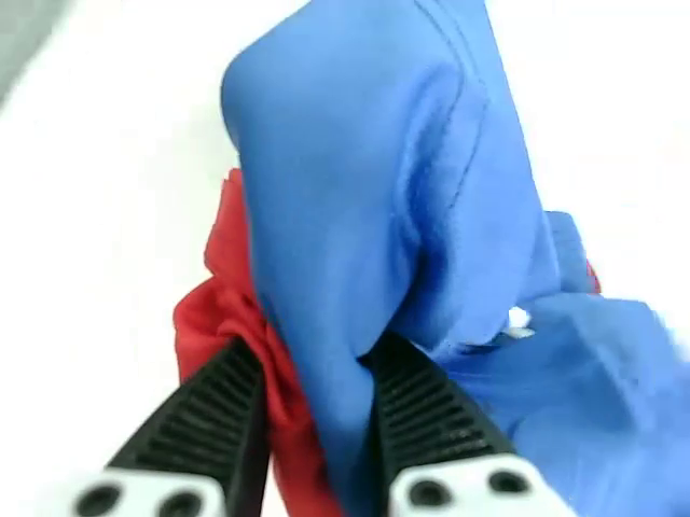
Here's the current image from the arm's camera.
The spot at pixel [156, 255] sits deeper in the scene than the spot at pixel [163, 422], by 14.3 centimetres.
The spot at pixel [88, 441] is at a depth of 23.2 centimetres.
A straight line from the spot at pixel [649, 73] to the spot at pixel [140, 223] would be 24.3 centimetres long.
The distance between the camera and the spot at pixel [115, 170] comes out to 23.6 centimetres.
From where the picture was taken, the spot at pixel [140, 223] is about 23.4 centimetres away.
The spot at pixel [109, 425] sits 23.1 centimetres from the camera.
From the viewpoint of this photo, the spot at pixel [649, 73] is 22.0 centimetres away.
